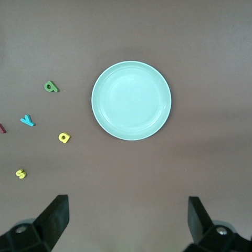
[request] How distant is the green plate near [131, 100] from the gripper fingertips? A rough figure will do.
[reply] 38 cm, roughly.
